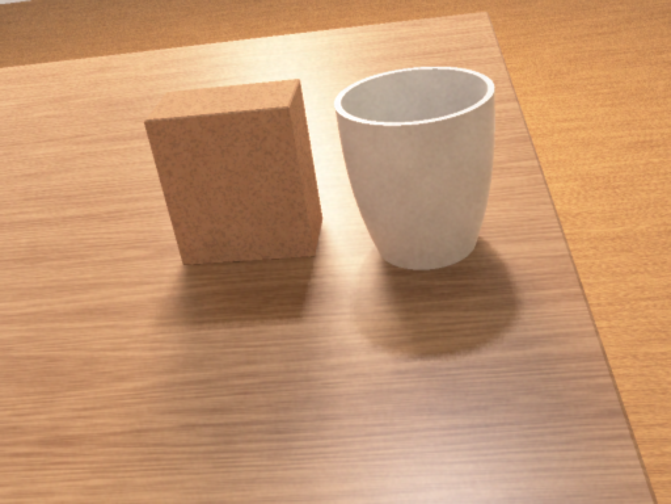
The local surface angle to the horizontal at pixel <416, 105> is 88 degrees.
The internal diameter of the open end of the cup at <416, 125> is 7.0 cm.
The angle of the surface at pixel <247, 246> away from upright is 0 degrees.
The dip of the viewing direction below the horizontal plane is 30 degrees.
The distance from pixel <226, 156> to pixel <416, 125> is 10.4 cm.
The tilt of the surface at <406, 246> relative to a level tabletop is 75 degrees.
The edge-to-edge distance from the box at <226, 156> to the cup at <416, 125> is 2.2 cm.
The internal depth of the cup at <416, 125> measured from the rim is 8.1 cm.
